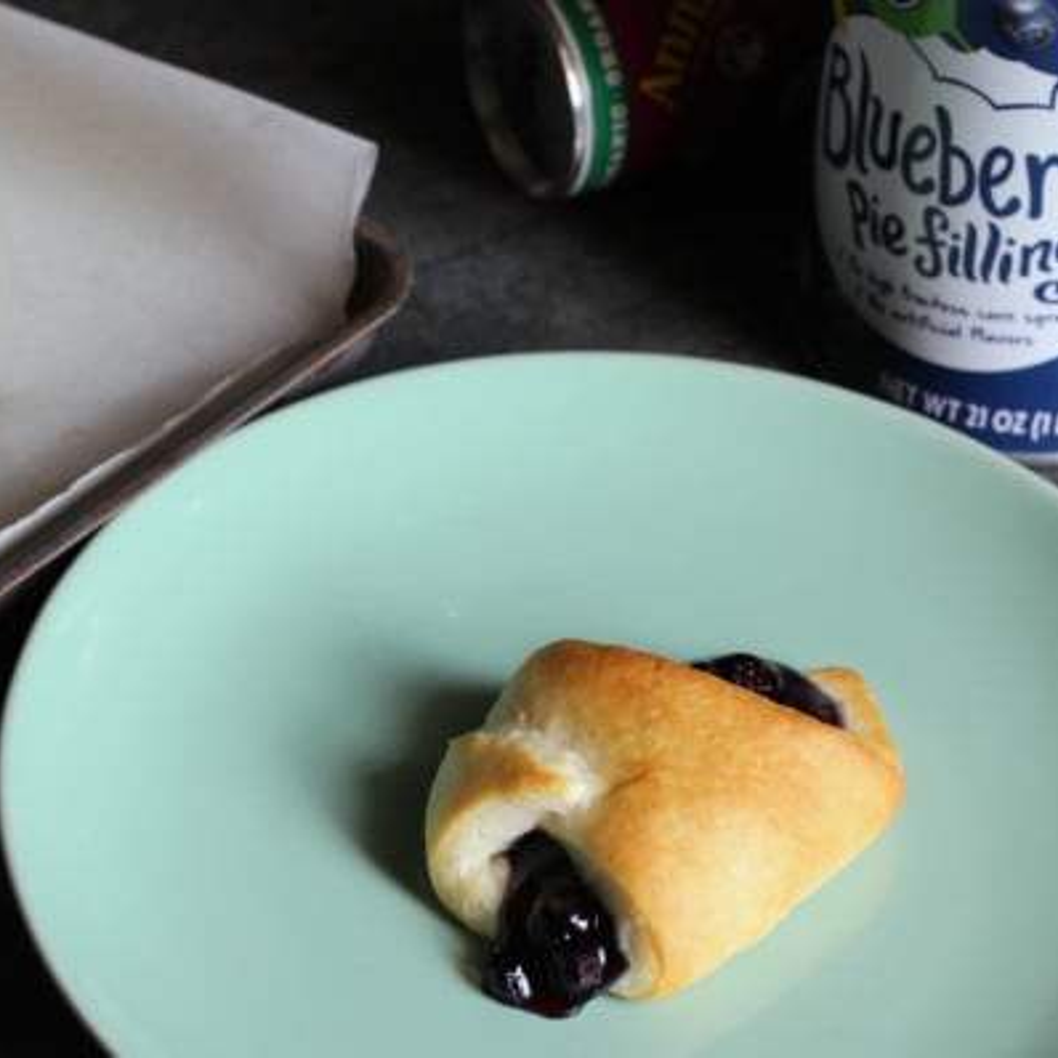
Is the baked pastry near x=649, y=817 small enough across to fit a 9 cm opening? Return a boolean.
true
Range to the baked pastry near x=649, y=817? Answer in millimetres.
547 mm
